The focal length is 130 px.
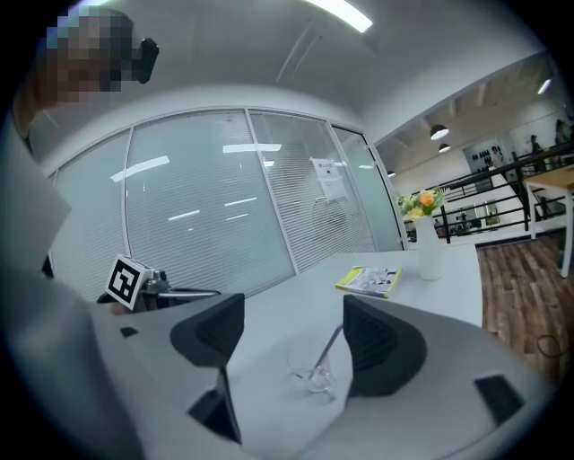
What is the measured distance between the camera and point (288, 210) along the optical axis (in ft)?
3.54

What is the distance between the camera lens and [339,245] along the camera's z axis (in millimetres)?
1251

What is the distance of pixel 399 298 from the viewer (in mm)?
352

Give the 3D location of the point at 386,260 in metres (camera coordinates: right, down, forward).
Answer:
(0.547, 0.190, 0.674)

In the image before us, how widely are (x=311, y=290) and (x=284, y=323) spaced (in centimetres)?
25.6

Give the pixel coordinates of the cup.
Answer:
(314, 372)

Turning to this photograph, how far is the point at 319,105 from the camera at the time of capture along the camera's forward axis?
159.1 cm

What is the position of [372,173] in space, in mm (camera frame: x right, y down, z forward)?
(1309, -852, 1894)

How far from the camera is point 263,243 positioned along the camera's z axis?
0.96 metres

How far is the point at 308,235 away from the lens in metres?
1.12

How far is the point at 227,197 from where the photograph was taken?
2.956ft

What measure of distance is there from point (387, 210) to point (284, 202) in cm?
181.6

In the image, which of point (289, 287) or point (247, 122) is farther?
point (247, 122)

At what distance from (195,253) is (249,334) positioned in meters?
0.61

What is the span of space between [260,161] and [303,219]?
610mm

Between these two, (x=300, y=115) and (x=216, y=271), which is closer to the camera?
(x=216, y=271)

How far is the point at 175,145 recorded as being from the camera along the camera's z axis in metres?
0.77
